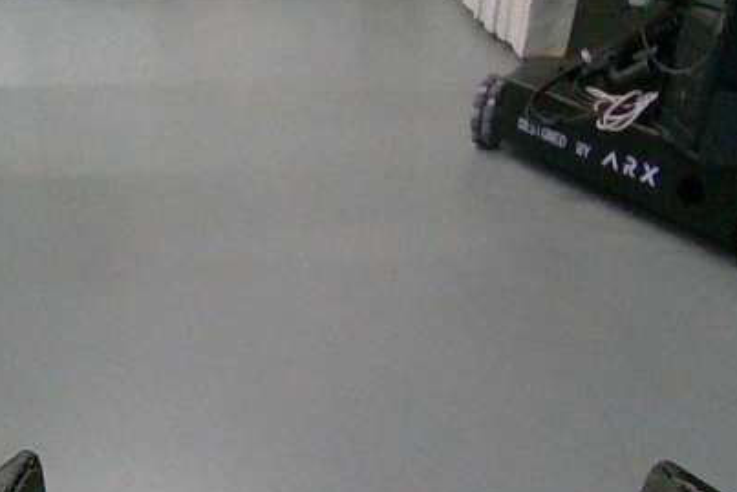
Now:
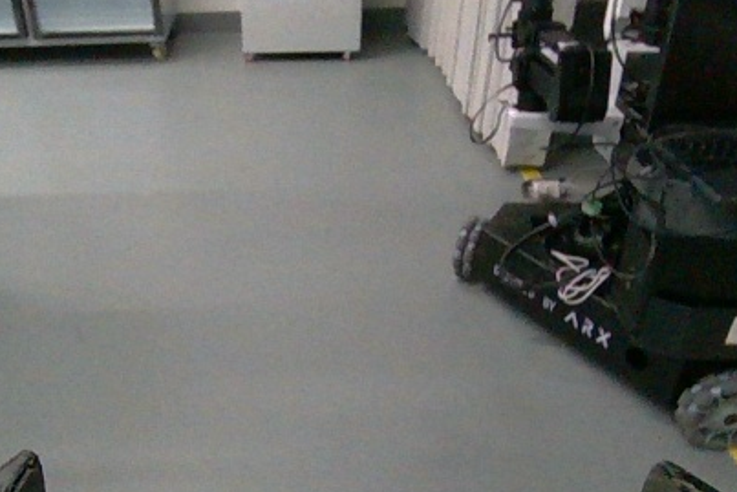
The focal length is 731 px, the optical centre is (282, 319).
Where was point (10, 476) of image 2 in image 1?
on the gripper
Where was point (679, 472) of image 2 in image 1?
on the gripper
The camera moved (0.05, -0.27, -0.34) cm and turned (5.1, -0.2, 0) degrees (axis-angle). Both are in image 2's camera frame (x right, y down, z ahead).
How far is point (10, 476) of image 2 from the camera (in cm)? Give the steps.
In image 1: it moves with the camera, so can't triangulate
Depth by eye ≈ 9.1 cm
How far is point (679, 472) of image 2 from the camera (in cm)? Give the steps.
In image 1: it moves with the camera, so can't triangulate
Depth by eye ≈ 9.4 cm
